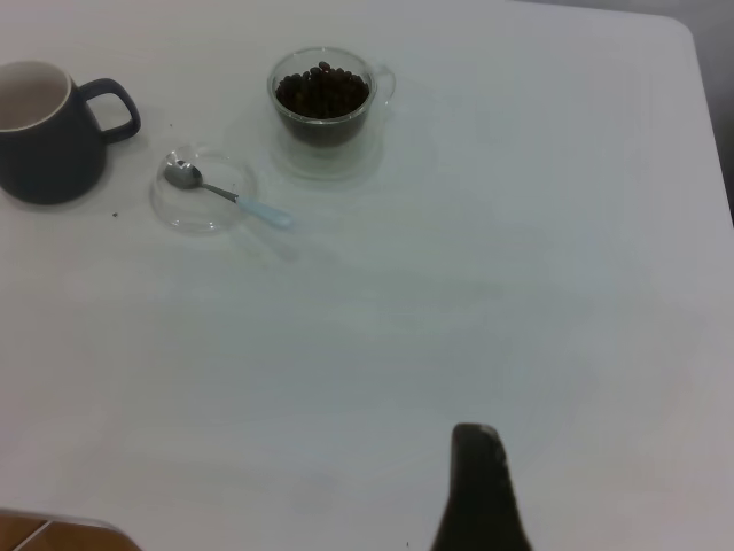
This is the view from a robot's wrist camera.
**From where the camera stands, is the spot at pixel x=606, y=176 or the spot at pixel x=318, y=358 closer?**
The spot at pixel x=318, y=358.

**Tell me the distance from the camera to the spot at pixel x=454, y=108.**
About 651 mm.

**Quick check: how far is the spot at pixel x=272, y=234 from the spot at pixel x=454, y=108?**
About 217 mm.

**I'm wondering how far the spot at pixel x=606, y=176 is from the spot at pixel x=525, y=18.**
About 212 mm.

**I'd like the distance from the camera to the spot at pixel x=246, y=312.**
About 532 mm.

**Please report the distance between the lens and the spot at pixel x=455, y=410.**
About 495 mm.

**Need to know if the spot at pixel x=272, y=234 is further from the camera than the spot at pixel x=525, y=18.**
No.

